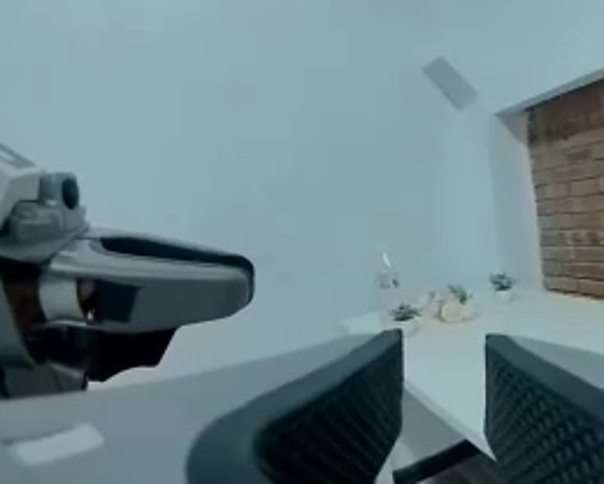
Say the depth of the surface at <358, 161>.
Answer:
around 114.2cm
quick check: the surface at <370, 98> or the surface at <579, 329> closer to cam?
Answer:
the surface at <579, 329>
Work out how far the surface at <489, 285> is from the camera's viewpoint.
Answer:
around 115.3cm
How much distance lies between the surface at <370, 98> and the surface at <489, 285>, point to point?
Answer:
around 79.8cm
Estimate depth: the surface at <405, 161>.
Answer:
around 117.9cm
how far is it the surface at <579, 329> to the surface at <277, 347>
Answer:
around 81.9cm
